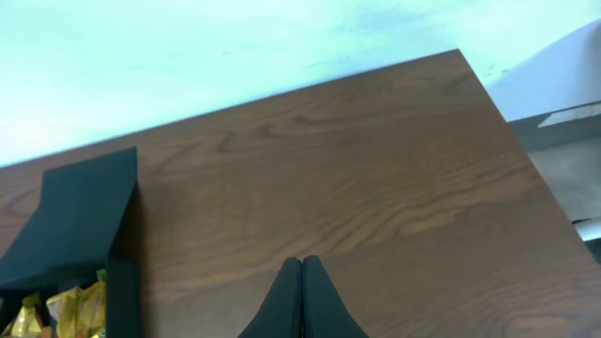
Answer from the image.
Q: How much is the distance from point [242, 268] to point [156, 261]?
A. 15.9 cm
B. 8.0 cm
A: A.
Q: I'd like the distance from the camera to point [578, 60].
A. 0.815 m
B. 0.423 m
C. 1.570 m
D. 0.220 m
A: A.
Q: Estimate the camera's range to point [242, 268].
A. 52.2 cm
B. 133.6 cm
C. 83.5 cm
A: A.
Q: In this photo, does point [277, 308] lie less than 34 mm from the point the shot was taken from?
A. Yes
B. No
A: B.
